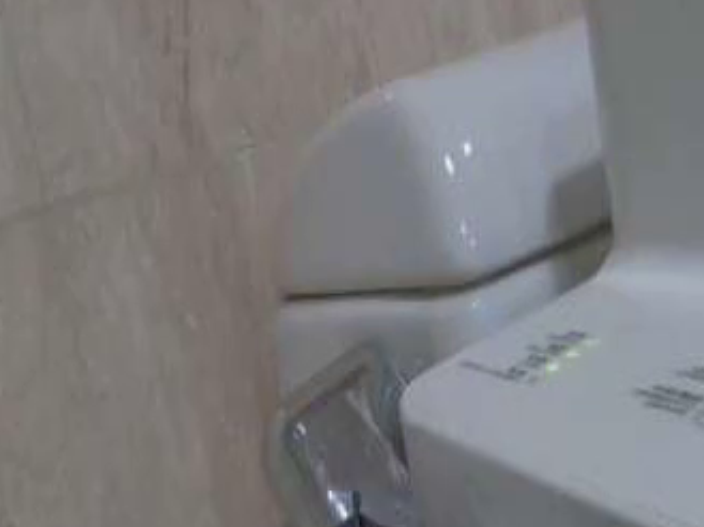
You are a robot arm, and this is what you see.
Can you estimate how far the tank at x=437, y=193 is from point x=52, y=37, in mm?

209 millimetres

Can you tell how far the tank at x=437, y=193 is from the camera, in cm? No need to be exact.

26 centimetres

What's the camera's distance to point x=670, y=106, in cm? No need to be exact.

20 centimetres

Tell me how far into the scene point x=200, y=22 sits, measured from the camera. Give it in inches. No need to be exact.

15 inches

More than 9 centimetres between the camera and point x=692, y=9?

Yes

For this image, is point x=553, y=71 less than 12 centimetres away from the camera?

No

